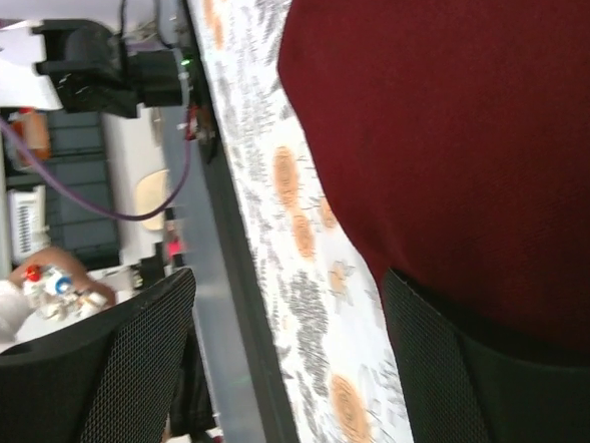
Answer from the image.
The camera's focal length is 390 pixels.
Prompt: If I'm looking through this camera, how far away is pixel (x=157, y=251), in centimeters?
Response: 107.5 cm

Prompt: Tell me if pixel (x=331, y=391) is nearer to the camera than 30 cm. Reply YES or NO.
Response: YES

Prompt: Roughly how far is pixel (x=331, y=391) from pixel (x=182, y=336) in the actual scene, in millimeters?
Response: 144 mm

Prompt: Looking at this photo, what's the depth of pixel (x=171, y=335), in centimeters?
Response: 12.1 cm

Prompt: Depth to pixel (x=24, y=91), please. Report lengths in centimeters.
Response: 36.9 cm

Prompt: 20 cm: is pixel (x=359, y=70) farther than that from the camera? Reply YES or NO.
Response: NO

